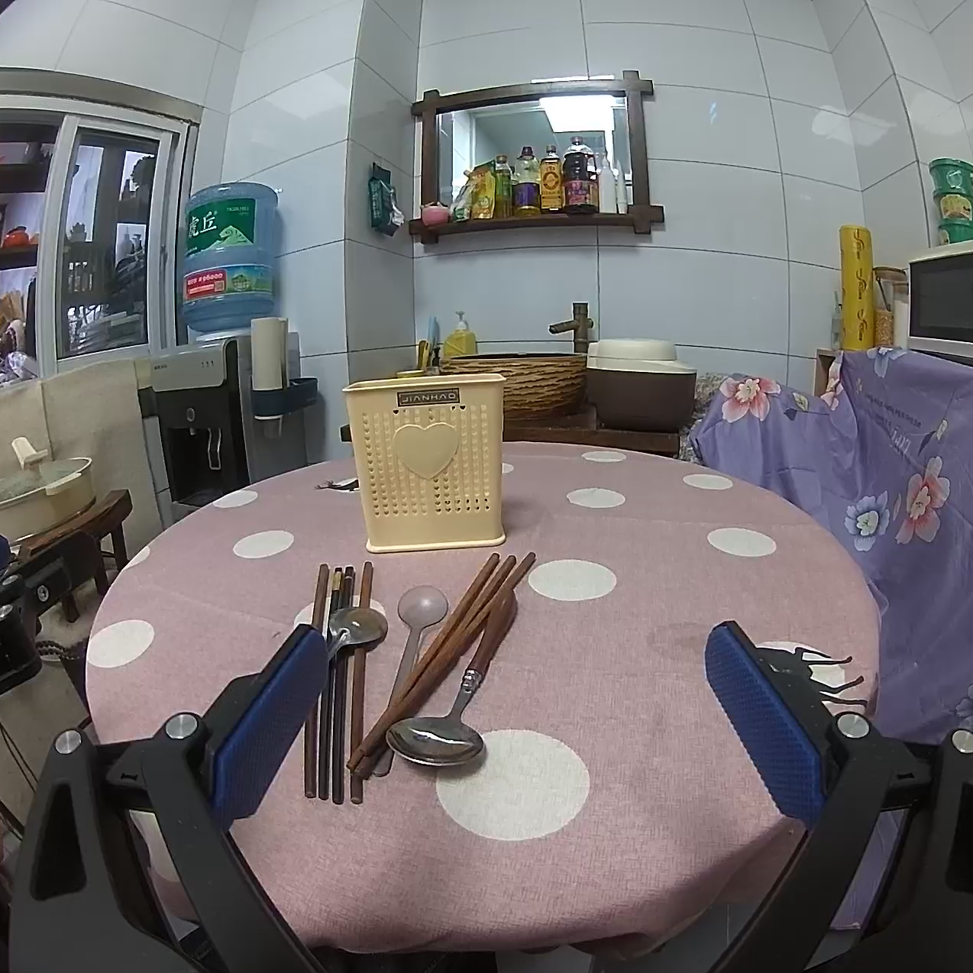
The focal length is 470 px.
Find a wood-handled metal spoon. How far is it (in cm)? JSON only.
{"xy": [450, 726], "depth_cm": 20.8}
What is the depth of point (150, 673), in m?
0.237
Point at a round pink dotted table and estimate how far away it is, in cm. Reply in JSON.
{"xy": [667, 612], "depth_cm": 32.3}
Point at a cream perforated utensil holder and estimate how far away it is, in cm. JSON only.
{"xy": [427, 478], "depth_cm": 41.4}
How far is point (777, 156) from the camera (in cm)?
100.2
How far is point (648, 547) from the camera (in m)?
0.427
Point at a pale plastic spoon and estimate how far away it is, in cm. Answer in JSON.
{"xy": [417, 619], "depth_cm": 31.1}
